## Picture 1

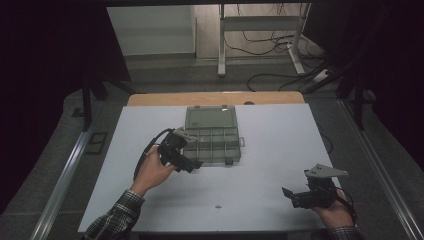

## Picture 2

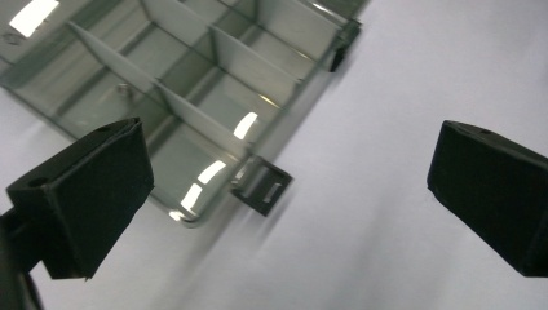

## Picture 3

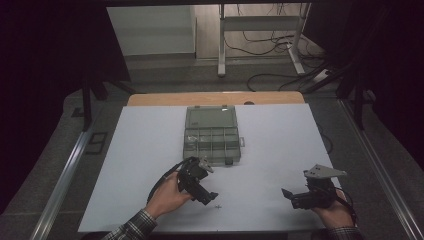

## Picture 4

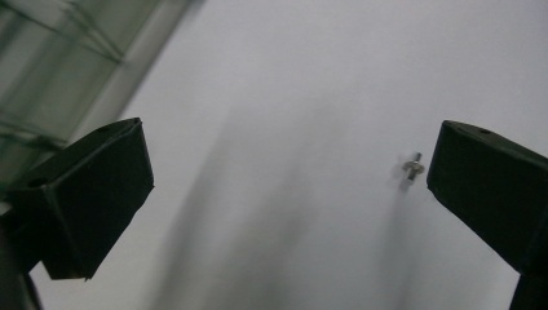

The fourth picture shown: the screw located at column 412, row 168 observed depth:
0.14 m
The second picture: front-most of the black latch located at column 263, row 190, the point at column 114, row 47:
the black latch located at column 263, row 190
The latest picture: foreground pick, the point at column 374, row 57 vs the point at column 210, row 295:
the point at column 210, row 295
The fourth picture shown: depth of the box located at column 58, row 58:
0.14 m
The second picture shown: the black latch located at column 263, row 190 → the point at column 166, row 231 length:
0.07 m
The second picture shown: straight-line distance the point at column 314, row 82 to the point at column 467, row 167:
0.15 m
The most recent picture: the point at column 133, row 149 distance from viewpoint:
0.08 m
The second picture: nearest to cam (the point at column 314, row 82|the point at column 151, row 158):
the point at column 151, row 158
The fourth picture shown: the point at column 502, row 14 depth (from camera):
0.16 m
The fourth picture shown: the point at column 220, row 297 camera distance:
0.13 m
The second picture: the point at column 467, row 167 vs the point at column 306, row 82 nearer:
the point at column 467, row 167
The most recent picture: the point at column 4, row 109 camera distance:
0.13 m
